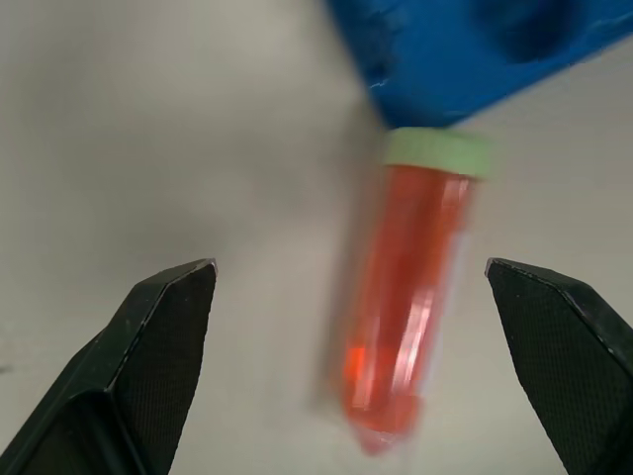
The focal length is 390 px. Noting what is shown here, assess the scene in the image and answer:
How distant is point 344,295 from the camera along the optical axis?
0.497ft

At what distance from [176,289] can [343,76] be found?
102 millimetres

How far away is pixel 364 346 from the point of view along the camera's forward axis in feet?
0.450

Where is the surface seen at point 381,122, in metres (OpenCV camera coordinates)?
(0.023, -0.042, 0.142)

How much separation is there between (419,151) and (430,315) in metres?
0.055

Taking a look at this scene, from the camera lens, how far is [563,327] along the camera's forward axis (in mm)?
71

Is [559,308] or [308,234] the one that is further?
[308,234]

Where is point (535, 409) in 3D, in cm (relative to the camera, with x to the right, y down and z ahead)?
(4.5, 3.5, 8.0)

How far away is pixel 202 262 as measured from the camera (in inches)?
3.67

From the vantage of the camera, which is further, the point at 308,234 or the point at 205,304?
the point at 308,234

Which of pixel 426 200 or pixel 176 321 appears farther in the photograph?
pixel 426 200

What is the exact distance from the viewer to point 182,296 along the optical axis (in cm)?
7.9

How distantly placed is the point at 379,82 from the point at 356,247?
0.196 feet

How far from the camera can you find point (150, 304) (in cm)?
6.8

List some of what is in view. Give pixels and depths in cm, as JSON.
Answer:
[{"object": "tube", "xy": [406, 297], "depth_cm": 13.1}]

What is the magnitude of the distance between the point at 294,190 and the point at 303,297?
0.041m

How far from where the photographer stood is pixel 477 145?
13.1 cm

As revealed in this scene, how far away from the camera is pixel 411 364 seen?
0.133m
